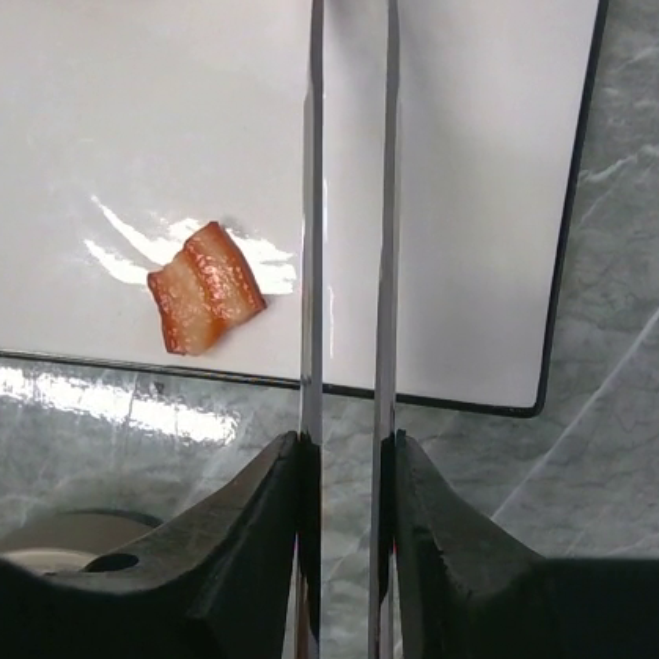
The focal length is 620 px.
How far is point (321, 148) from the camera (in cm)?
20.7
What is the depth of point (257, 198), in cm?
20.9
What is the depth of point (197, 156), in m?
0.21
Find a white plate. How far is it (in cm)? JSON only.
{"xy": [101, 126], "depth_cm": 20.3}
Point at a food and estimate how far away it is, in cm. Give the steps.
Position in the image: (206, 294)
Edges: (161, 320), (244, 260)
Apparent span = sqrt((244 - 161)^2 + (320 - 260)^2) = 102 px
True span ≈ 3.4 cm
Distance from the camera = focal length * true span / apparent span = 620 * 3.4 / 102 = 20.7 cm
